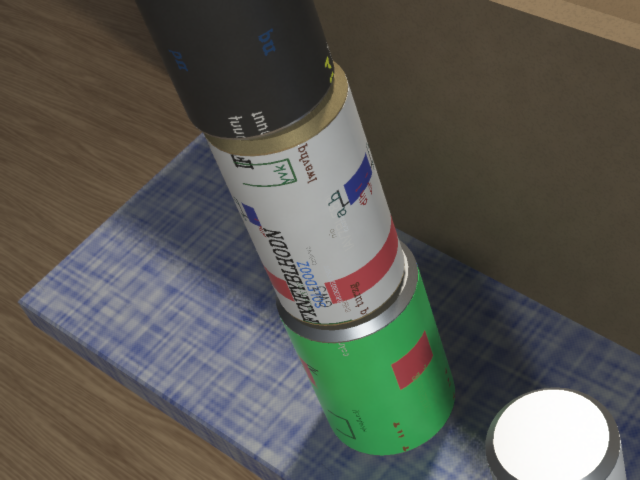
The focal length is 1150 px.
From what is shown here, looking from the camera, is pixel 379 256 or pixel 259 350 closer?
pixel 379 256

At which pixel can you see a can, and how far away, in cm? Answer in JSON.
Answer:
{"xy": [380, 371], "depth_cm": 57.2}

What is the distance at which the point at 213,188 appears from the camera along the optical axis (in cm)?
82.2

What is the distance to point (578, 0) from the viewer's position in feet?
2.79

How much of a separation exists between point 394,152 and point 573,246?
0.421ft

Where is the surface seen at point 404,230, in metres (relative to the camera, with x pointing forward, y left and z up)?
(0.739, -0.054, 0.006)

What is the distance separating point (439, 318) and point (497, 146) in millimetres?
135

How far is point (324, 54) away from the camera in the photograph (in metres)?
0.47

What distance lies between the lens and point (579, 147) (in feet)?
1.77

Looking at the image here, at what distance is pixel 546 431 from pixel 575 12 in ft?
0.59

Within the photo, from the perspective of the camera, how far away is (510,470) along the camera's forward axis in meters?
0.45

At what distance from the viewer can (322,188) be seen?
1.608 ft

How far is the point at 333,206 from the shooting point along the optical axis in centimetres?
49.9

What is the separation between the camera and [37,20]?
2.92m

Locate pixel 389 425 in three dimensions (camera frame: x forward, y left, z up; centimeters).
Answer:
(60.4, -3.7, -9.7)

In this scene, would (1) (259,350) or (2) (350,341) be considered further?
(1) (259,350)

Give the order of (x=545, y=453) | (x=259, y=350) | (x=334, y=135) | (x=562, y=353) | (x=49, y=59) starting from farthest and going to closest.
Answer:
(x=49, y=59), (x=259, y=350), (x=562, y=353), (x=334, y=135), (x=545, y=453)

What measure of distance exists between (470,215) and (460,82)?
108mm
